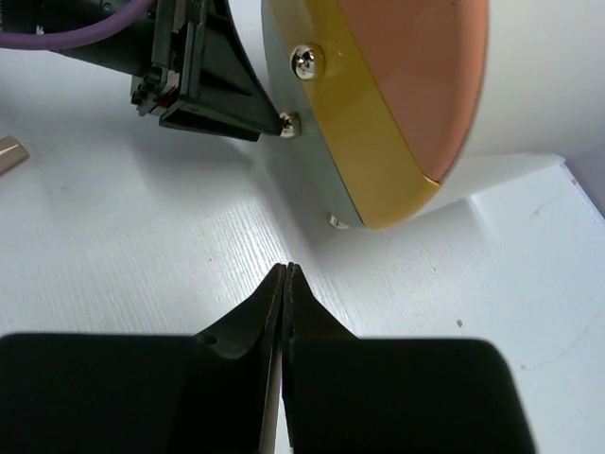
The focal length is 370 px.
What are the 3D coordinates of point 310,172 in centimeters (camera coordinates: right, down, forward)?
(0.7, -5.4, 33.3)

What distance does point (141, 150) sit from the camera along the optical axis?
1.109 ft

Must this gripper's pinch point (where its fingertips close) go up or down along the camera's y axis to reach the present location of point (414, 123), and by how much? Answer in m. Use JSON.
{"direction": "up", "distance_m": 0.068}

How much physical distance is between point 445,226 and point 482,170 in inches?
7.73

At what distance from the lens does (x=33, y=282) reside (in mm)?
290

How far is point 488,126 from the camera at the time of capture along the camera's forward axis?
15.9 cm

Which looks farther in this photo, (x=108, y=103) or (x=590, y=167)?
(x=590, y=167)

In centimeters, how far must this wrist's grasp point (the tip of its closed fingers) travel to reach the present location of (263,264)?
18.3

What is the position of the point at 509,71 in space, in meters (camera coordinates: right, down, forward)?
(0.082, -0.064, 0.145)

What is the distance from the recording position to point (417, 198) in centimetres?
19.5

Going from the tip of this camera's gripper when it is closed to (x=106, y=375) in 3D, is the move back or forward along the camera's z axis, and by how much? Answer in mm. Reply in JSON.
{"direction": "back", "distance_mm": 118}

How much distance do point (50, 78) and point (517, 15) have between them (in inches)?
14.99

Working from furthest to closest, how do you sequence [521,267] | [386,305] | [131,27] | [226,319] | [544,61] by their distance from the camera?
1. [521,267]
2. [386,305]
3. [131,27]
4. [544,61]
5. [226,319]

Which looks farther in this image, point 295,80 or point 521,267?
point 521,267

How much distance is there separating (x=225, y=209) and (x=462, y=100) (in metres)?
0.235

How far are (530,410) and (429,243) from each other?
17.8 centimetres

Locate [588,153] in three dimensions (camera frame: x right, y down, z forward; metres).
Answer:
(0.335, -0.092, 0.428)

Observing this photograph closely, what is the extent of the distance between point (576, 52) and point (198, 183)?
282 millimetres

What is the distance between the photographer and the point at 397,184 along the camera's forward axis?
0.202 meters

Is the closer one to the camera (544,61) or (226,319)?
(226,319)

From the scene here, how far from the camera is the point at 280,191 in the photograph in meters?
0.352

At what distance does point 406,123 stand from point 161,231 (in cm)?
23.0

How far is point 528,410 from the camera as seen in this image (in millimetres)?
338

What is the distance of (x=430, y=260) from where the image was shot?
14.28 inches

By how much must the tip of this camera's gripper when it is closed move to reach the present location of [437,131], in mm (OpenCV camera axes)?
(65, -61, 12)

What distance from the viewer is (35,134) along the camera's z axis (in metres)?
0.324

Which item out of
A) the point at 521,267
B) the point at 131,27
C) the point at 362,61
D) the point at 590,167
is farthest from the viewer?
the point at 590,167
